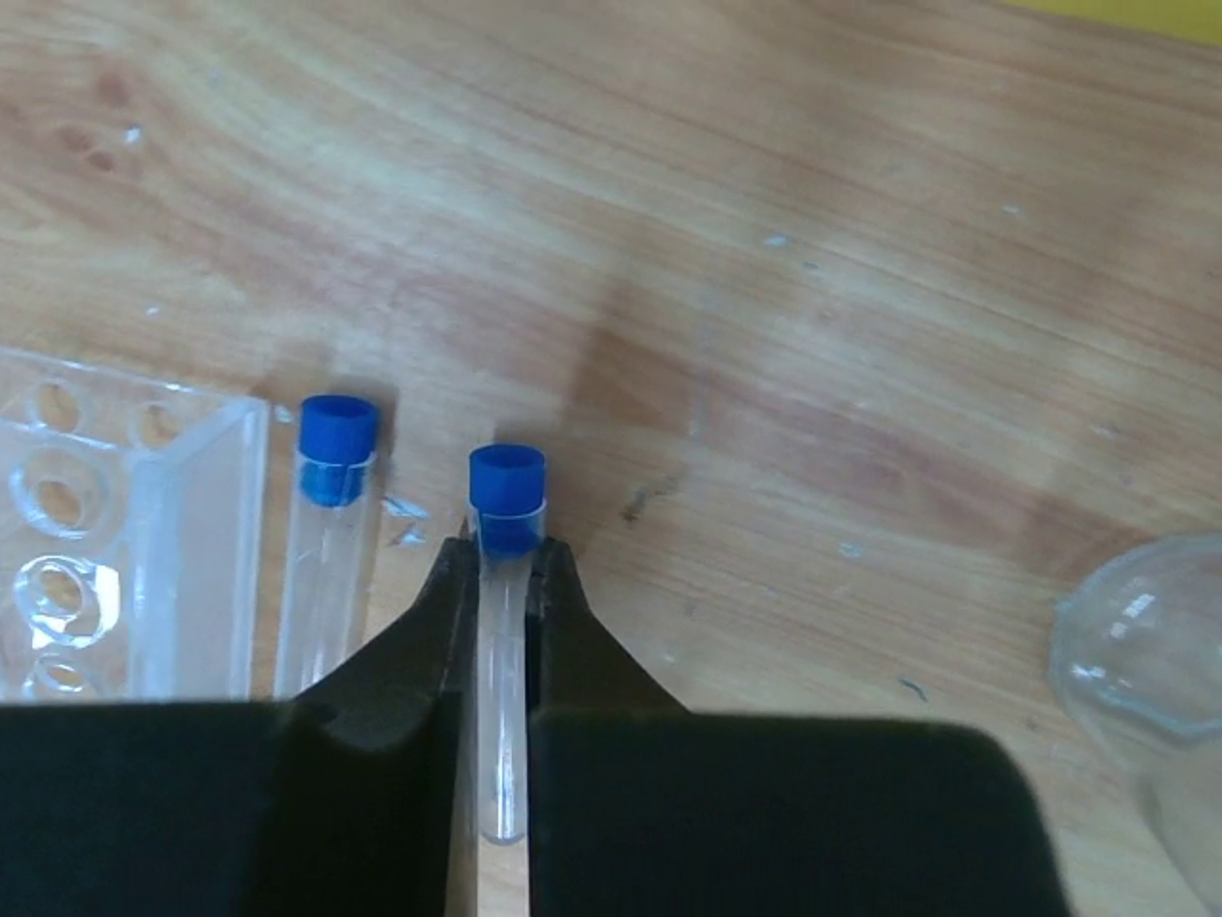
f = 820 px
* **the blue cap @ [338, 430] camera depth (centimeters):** 14
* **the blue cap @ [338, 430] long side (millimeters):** 19
